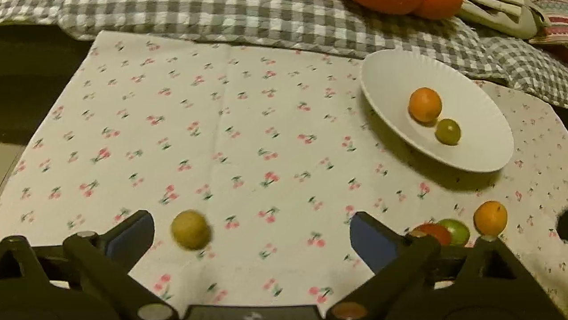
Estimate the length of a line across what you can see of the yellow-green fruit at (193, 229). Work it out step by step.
Physical size ≈ 2.9 cm
Opposite edges: (173, 240), (208, 222)
Size in pixels = sqrt((208 - 173)^2 + (240 - 222)^2) = 39 px
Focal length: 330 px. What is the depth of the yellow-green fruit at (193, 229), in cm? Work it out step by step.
Depth = focal length * physical size / size in pixels = 330 * 2.9 / 39 = 24.5 cm
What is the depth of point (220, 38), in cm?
42.4
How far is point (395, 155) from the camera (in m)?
0.32
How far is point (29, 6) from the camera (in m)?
0.41
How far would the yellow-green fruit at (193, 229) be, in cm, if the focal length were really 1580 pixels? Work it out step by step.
Depth = focal length * physical size / size in pixels = 1580 * 2.9 / 39 = 117.5 cm
